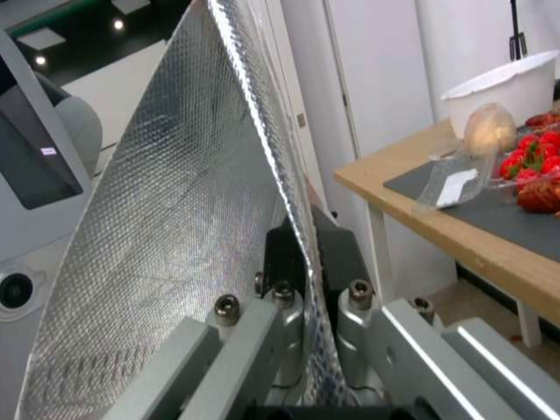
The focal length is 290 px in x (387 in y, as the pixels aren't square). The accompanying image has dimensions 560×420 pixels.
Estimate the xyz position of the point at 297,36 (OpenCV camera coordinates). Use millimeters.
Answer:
(78, -588, 1285)

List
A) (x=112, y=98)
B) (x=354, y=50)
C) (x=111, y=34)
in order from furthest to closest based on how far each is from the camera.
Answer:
(x=111, y=34)
(x=112, y=98)
(x=354, y=50)

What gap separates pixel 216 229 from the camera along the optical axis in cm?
18.4

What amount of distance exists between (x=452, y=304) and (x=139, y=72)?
119.44 inches

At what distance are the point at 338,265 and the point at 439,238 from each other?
13.42 inches

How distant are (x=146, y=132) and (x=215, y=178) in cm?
4.4

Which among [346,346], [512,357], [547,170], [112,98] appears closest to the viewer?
[512,357]

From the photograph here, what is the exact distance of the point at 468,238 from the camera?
346 millimetres

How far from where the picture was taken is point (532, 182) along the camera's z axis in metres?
0.340

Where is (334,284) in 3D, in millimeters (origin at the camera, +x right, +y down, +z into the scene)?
(20, 20, 104)

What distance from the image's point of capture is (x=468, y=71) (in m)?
1.114

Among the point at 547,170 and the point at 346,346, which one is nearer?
the point at 346,346

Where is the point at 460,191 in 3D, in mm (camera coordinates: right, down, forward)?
(282, -21, 441)

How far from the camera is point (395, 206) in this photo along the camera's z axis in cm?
51.3

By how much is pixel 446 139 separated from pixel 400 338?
0.809 meters

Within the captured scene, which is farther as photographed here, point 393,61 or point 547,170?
point 393,61

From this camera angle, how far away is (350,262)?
0.373 ft

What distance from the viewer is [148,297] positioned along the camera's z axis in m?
0.170

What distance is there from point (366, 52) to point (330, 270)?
1.335 meters

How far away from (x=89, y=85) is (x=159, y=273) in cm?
339.1

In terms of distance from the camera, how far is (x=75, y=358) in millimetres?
152

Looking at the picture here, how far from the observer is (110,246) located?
0.159 m

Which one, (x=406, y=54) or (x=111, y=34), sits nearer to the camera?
(x=406, y=54)
